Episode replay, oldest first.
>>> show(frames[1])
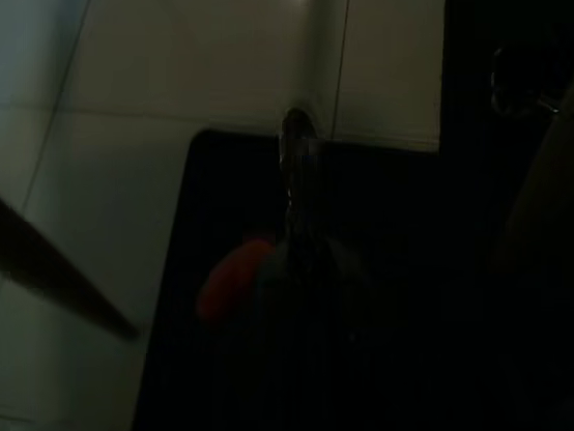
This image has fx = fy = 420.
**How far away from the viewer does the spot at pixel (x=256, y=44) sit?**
31.5 in

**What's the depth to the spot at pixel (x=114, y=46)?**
32.1 in

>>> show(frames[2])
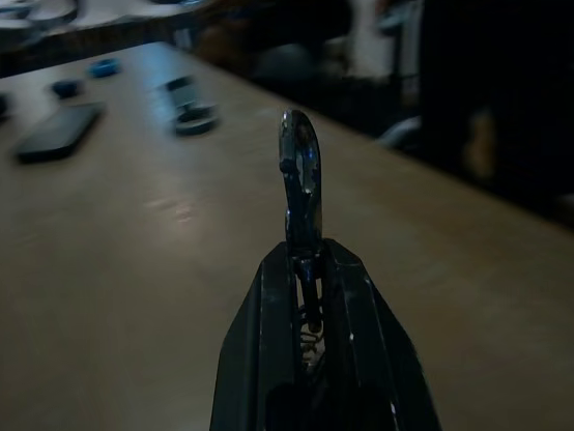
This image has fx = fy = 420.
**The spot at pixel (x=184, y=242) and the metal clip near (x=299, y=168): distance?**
10.0 in

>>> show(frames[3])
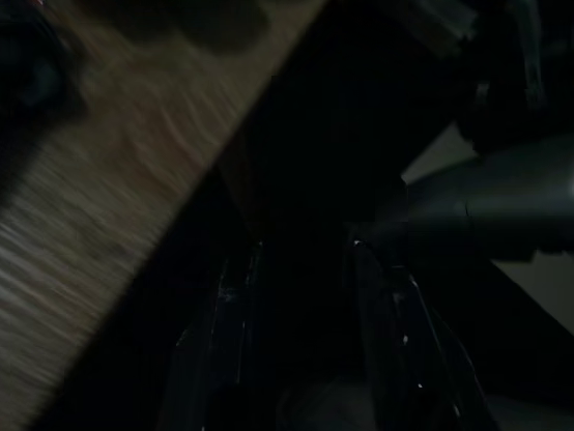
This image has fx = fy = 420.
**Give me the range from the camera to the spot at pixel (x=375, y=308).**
3.3 in

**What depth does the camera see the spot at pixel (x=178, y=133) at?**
5.0 in

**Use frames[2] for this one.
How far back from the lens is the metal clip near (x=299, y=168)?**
4.0 in

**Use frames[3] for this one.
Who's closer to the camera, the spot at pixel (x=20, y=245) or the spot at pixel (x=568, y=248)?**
The spot at pixel (x=20, y=245)

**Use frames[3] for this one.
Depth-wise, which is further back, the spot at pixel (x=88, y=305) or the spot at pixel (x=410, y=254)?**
The spot at pixel (x=410, y=254)

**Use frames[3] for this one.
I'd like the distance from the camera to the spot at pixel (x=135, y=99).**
4.9 in

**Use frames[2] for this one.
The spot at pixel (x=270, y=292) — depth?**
3.3 in

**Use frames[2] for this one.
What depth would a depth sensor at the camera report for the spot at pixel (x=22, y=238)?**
14.5 in

